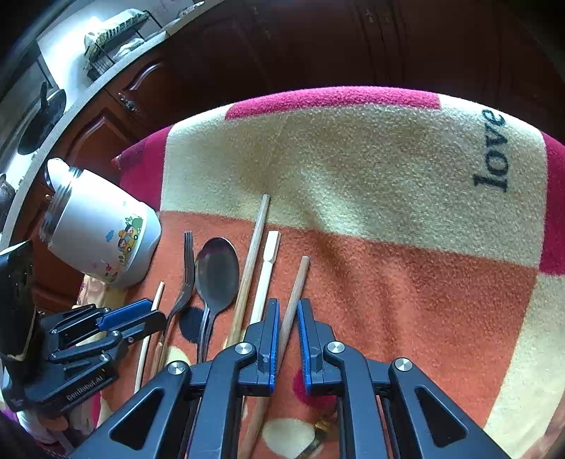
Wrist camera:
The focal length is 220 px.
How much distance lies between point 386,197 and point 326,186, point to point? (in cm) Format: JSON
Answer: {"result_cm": 3.7}
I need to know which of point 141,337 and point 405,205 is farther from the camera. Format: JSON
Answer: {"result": "point 141,337"}
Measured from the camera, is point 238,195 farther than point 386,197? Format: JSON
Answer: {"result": true}
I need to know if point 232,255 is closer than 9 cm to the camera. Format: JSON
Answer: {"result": false}
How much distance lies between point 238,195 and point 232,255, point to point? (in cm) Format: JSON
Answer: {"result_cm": 5.3}
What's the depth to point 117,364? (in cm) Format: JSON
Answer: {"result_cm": 9.8}
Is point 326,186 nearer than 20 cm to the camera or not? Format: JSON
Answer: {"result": true}
